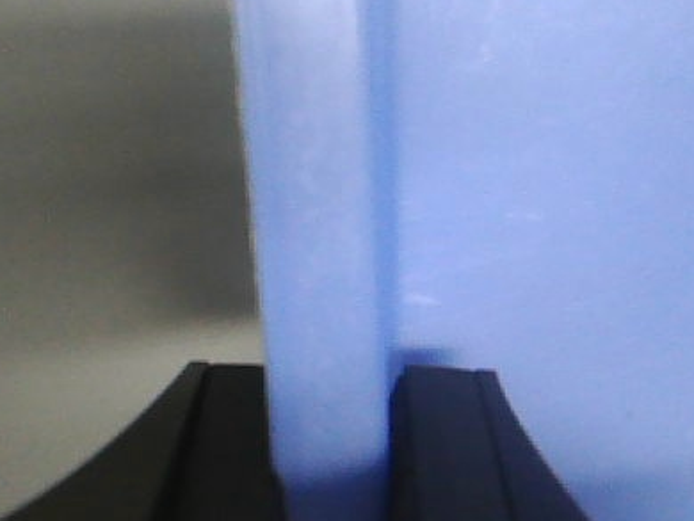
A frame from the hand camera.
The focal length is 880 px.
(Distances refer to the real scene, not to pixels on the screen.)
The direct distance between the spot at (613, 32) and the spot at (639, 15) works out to 4mm.
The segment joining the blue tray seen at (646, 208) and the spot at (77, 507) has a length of 87mm.
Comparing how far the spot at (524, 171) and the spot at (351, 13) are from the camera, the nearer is the spot at (351, 13).
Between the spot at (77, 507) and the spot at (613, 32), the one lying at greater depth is the spot at (613, 32).
